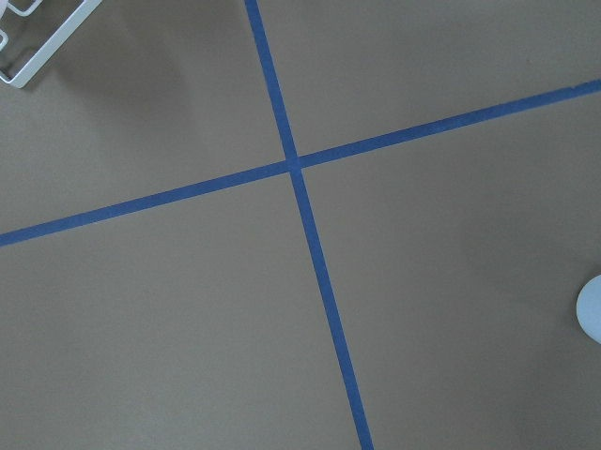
What is the distance between the camera and the surface at (x=575, y=314)?
35.5 cm
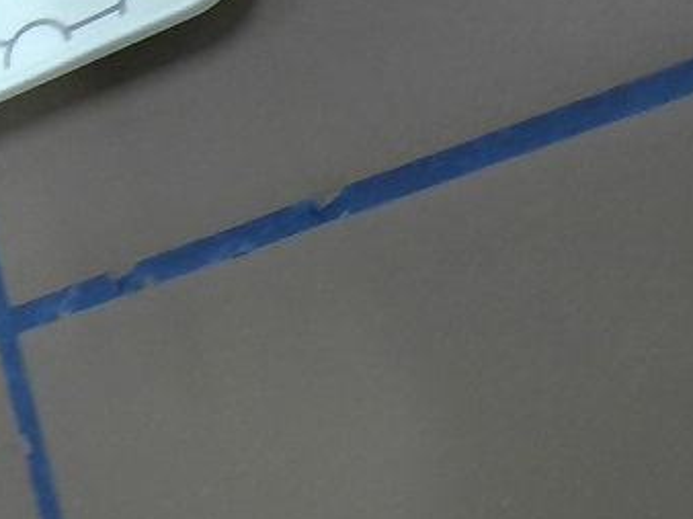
What is the distance between the camera and the surface at (x=195, y=48)?
33.2 cm
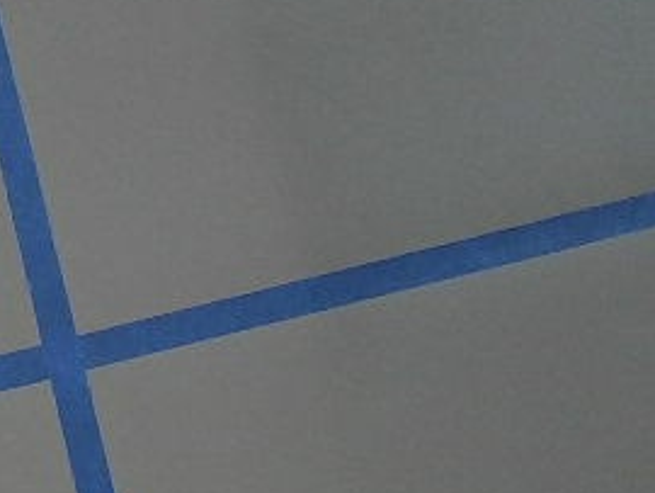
What is the distance between the camera and the surface at (x=299, y=231)?
32.2 cm
